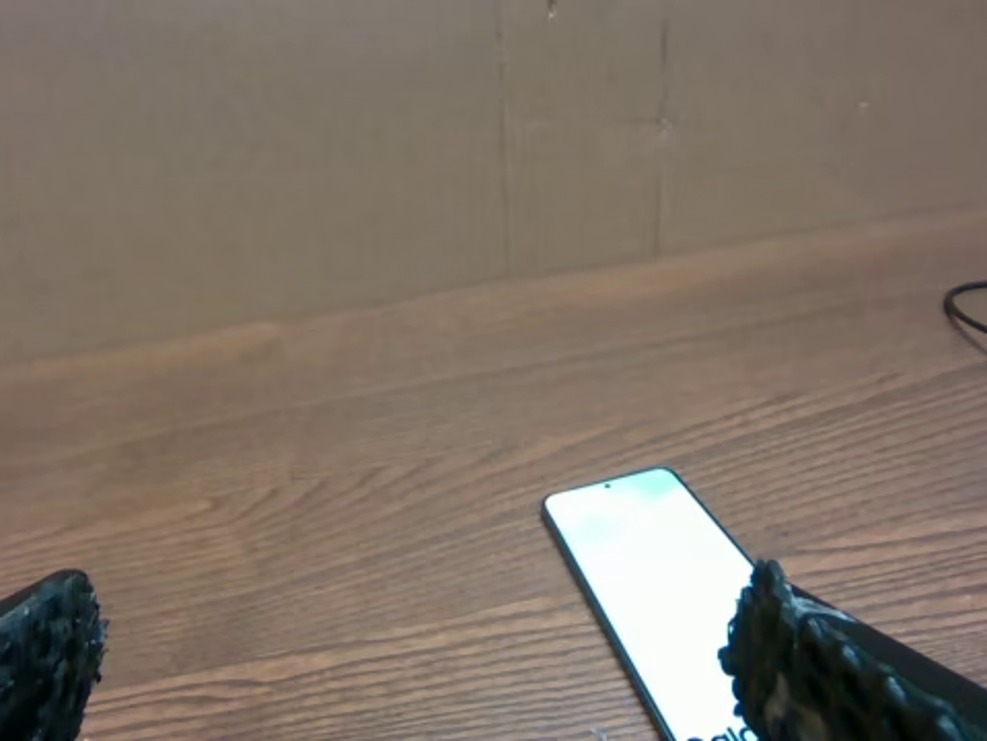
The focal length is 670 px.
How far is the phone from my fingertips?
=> 24.3 cm
